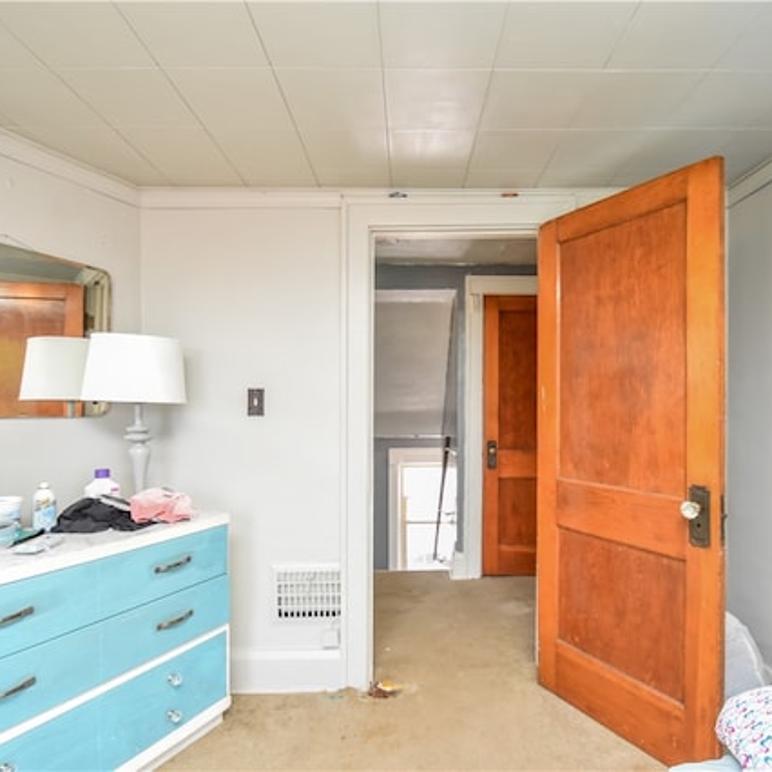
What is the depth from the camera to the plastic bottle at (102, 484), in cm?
182.9
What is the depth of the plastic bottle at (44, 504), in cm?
163.4
